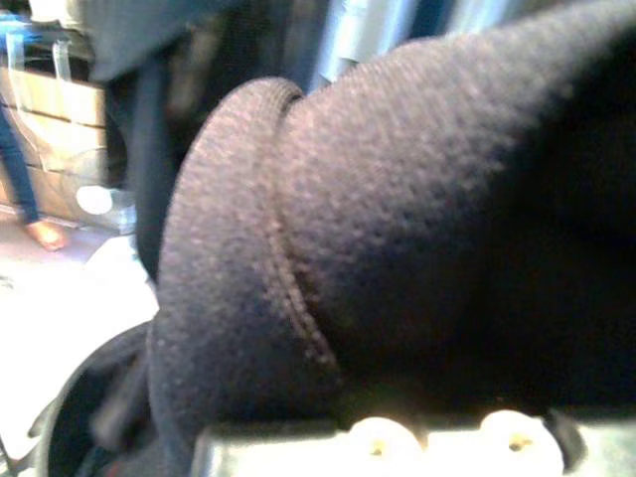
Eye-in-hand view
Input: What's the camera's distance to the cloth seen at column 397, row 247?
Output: 0.06 metres.
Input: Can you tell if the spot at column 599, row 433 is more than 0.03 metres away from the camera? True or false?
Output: True.
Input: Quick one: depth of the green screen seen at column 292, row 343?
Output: The camera can't see the green screen from here.
